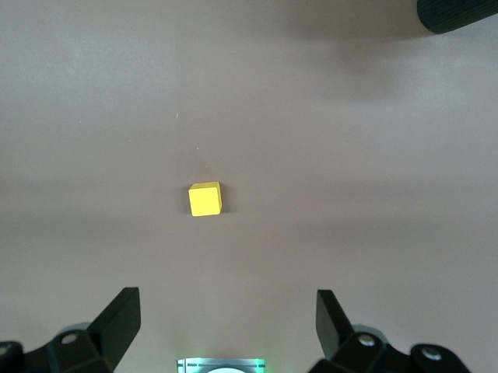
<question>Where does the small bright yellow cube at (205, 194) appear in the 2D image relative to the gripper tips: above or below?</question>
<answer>above</answer>
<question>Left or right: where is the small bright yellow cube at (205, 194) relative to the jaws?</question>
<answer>left</answer>
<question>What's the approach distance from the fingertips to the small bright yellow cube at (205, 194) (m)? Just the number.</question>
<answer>0.358</answer>
